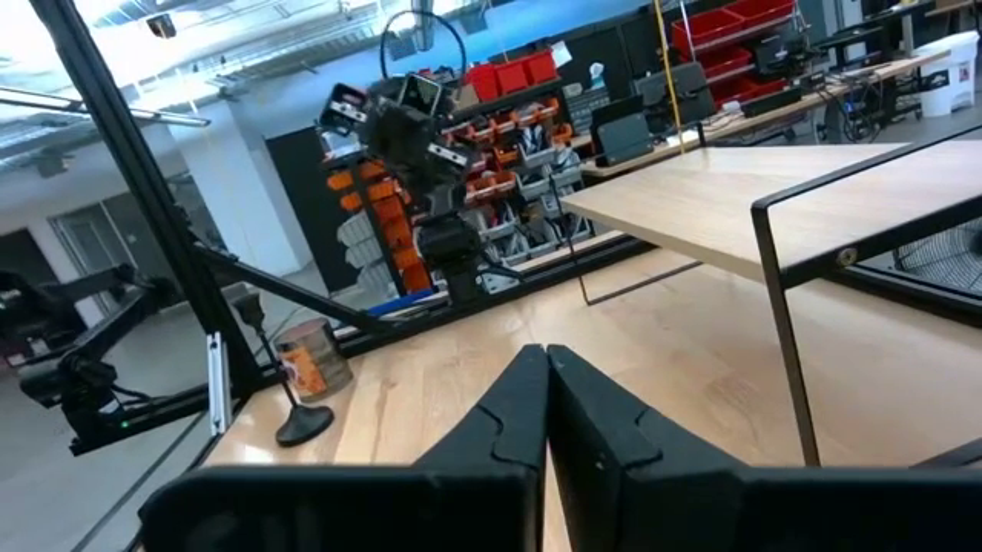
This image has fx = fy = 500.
| the can z-depth | 646 mm |
| the can real width | 66 mm |
| the can overall length | 101 mm |
